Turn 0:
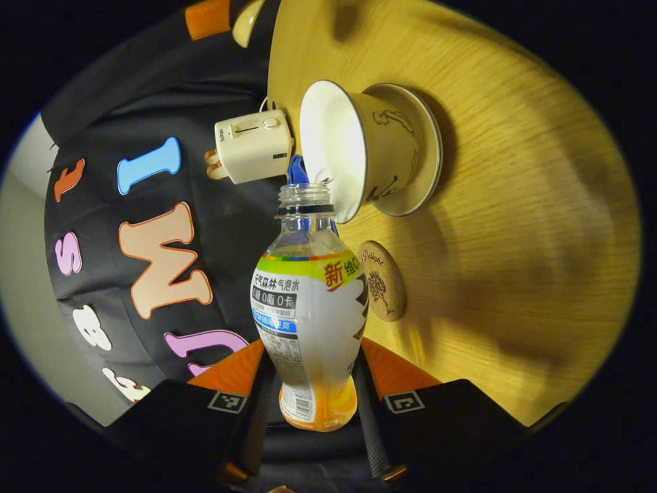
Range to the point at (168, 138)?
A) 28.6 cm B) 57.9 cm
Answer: B) 57.9 cm
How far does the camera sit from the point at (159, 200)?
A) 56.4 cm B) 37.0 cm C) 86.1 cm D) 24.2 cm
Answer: A) 56.4 cm
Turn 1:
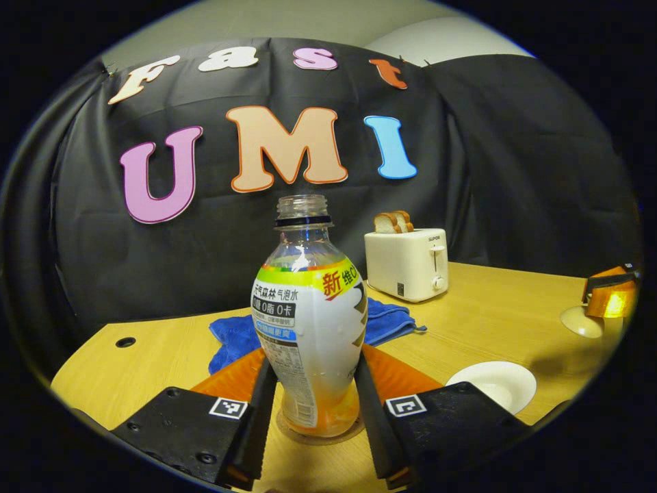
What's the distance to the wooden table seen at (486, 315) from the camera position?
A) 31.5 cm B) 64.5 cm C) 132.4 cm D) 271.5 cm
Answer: A) 31.5 cm
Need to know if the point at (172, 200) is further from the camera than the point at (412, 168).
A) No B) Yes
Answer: A) No
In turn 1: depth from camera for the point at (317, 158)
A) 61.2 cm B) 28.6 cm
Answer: A) 61.2 cm
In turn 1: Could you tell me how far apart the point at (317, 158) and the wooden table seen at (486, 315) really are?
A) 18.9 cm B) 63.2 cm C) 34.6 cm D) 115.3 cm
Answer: B) 63.2 cm
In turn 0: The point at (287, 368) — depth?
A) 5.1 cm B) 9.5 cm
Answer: B) 9.5 cm
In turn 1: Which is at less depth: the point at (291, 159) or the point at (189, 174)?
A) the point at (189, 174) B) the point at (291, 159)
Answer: A) the point at (189, 174)
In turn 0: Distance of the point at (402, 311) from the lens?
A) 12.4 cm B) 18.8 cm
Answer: B) 18.8 cm
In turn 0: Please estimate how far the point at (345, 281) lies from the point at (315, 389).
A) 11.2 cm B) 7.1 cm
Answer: B) 7.1 cm
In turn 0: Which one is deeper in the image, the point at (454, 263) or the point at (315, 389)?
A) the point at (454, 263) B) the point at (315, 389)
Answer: A) the point at (454, 263)
